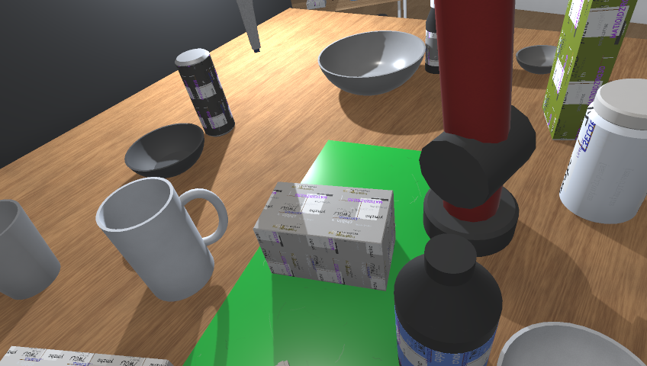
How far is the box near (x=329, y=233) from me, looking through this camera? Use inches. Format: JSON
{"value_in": 13.8}
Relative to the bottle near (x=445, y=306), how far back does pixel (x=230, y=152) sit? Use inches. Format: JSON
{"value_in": 14.6}
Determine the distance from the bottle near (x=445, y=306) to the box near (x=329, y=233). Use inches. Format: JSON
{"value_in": 5.4}
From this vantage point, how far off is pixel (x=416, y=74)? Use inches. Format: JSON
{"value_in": 27.5}
